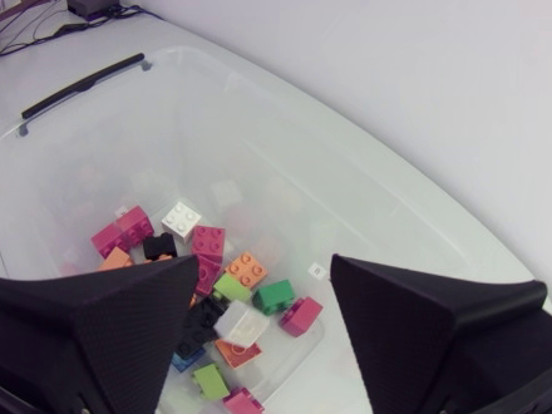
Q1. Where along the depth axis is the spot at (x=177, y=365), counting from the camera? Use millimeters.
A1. about 211 millimeters

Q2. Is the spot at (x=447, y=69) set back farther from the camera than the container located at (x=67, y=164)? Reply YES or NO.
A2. YES

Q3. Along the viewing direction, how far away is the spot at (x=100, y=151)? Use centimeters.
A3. about 19.8 centimeters

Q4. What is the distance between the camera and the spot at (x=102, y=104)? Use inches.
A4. about 6.8 inches

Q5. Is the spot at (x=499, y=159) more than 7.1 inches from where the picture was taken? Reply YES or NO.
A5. YES

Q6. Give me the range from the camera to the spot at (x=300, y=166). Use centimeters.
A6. about 18.7 centimeters

